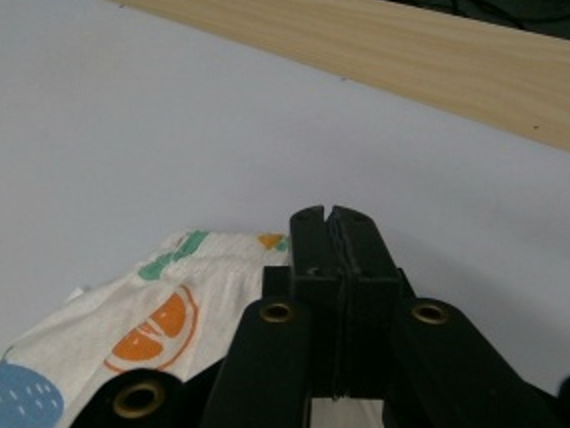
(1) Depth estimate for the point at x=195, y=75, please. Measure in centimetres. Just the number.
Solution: 25.8
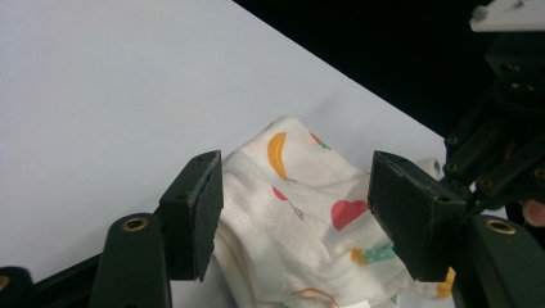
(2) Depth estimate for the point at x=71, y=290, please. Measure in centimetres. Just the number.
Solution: 5.7
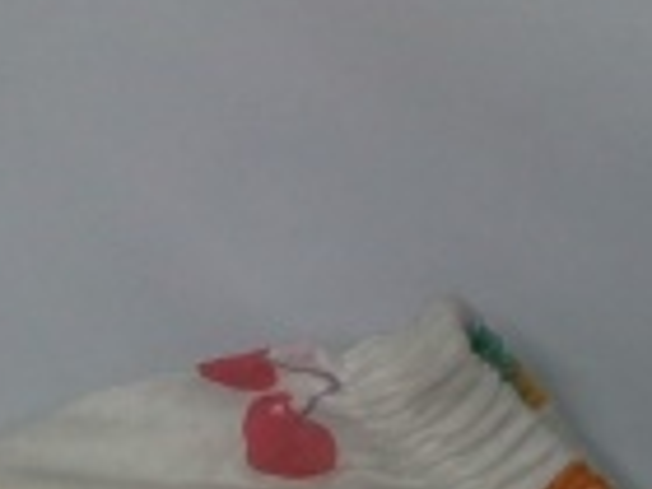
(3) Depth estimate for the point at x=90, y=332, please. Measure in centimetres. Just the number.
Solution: 17.2
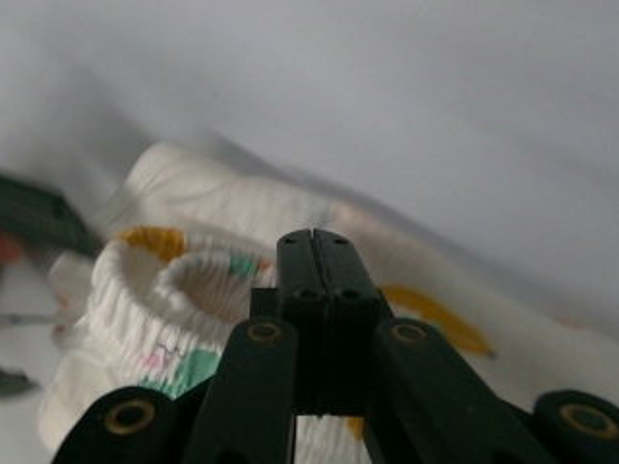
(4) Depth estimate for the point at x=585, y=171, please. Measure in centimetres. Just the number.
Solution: 10.8
